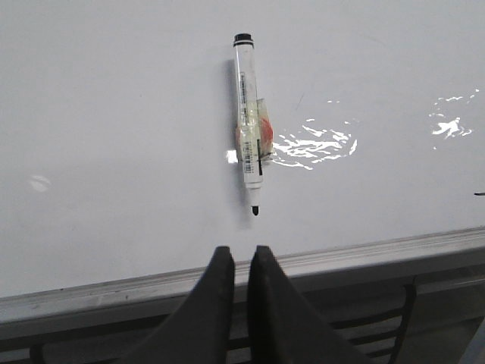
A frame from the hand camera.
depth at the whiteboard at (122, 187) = 29.1 centimetres
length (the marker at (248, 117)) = 13.6 centimetres
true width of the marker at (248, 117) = 1.5 centimetres
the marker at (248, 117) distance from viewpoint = 27.9 centimetres
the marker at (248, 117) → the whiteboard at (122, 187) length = 11.1 centimetres
